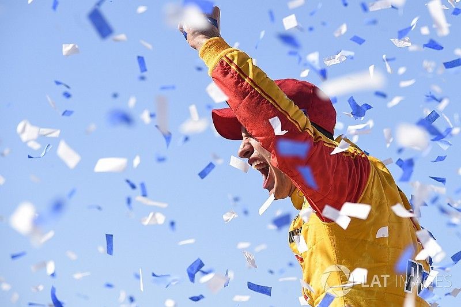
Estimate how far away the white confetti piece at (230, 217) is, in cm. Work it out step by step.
Endpoints: (223, 220), (235, 212)
True size ≈ 8.5 cm
Size in the image = sqrt((235 - 223)^2 + (220 - 212)^2) = 14 px
Focal length ≈ 1050 px
Distance = focal length * true size / size in the image = 1050 * 8.5 / 14 = 637.5 cm
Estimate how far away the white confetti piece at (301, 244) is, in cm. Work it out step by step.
Endpoints: (297, 235), (304, 252)
True size ≈ 8.9 cm
Size in the image = sqrt((304 - 297)^2 + (252 - 235)^2) = 18 px
Distance = focal length * true size / size in the image = 1050 * 8.9 / 18 = 519.2 cm
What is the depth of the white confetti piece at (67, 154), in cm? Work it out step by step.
Endpoints: (58, 144), (78, 163)
True size ≈ 13.1 cm
Size in the image = sqrt((78 - 58)^2 + (163 - 144)^2) = 28 px
Distance = focal length * true size / size in the image = 1050 * 13.1 / 28 = 491.2 cm
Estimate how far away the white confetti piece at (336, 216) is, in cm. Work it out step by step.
Endpoints: (323, 208), (348, 224)
True size ≈ 12.3 cm
Size in the image = sqrt((348 - 323)^2 + (224 - 208)^2) = 30 px
Distance = focal length * true size / size in the image = 1050 * 12.3 / 30 = 430.5 cm
